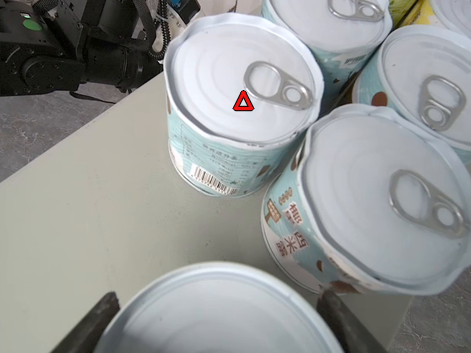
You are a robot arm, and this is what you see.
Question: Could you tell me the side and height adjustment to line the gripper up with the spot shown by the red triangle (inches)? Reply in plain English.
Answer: 0 inches to the right and 2 inches up in the gripper's frame.

